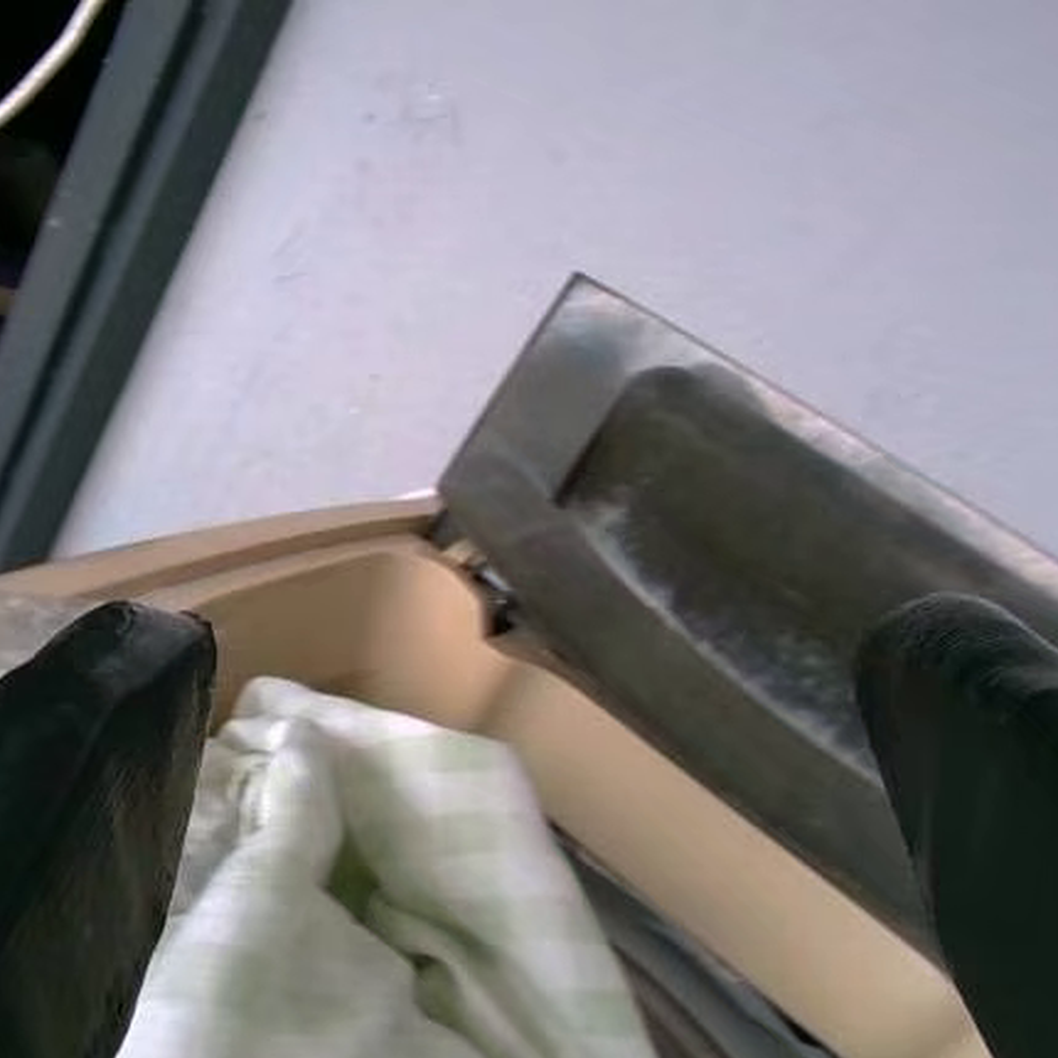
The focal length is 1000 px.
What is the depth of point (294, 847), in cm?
21.9
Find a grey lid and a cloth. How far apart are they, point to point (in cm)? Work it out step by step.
Grey lid: pixel (700, 542), depth ≈ 46.7 cm
Cloth: pixel (382, 896), depth ≈ 24.5 cm
Gap in the image plane ≈ 16.1 cm
Depth gap = 46.7 - 24.5 = 22.2 cm
Straight-line distance = √(gap in the image plane² + depth gap²) = √(16.1² + 22.2²) = 27.4 cm
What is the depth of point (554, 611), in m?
0.494
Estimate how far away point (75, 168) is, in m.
0.716
